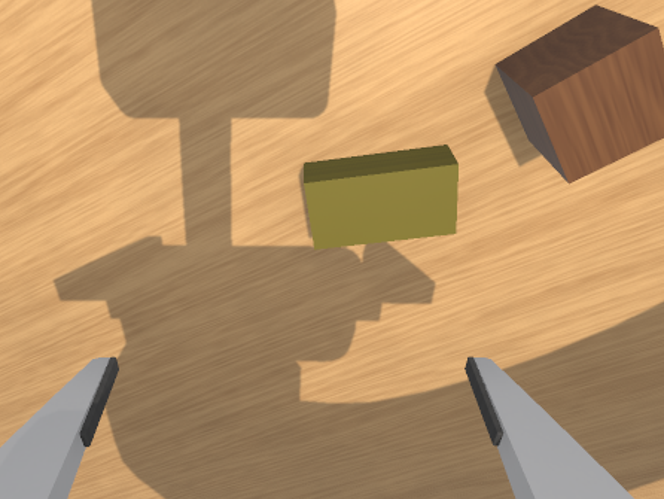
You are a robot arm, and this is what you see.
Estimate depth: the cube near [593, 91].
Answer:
0.142 m
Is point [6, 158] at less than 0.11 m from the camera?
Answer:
no
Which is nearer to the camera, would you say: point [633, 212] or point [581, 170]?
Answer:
point [581, 170]
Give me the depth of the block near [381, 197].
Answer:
0.179 m
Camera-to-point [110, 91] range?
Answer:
0.167 m
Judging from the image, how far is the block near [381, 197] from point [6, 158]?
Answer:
0.145 m
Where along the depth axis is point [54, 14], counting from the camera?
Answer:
0.151 m
